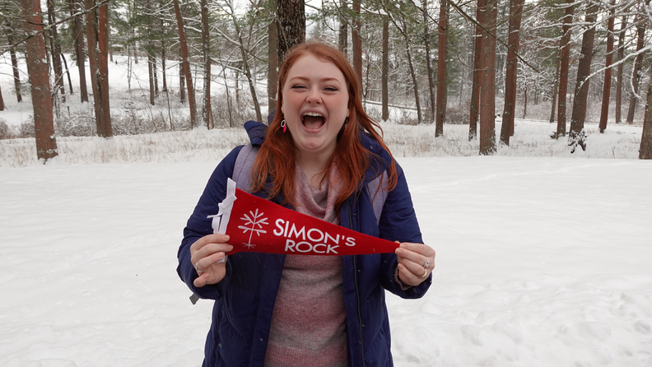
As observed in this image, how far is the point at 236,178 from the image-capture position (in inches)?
57.7

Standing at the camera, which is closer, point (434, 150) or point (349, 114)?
point (349, 114)

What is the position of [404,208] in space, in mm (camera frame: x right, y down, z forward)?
(338, 108, 1540)

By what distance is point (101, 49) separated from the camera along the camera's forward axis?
47.1ft

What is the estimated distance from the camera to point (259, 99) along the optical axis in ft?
133

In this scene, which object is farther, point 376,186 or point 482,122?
point 482,122

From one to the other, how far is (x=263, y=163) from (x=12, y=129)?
27.9 meters

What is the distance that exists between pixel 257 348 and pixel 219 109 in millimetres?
25799

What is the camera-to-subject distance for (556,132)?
55.5 feet

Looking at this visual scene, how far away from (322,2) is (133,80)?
44546 mm

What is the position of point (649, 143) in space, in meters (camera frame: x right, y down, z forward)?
(9.54, -1.18, 10.58)

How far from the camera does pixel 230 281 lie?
145 cm

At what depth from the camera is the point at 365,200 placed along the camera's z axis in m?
1.47

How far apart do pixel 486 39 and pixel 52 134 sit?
1251cm

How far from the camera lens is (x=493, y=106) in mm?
11821

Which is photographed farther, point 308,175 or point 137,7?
point 137,7

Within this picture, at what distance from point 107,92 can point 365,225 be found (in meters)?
17.1

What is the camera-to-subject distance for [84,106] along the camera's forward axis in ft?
95.8

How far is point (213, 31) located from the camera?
18.7 metres

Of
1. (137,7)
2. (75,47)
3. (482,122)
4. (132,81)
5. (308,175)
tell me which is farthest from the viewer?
(132,81)

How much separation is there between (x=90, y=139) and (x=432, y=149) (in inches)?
590

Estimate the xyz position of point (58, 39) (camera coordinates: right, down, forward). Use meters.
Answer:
(-16.54, -8.87, 22.24)

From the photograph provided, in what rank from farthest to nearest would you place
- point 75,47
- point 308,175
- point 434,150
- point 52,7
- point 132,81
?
point 132,81
point 75,47
point 52,7
point 434,150
point 308,175
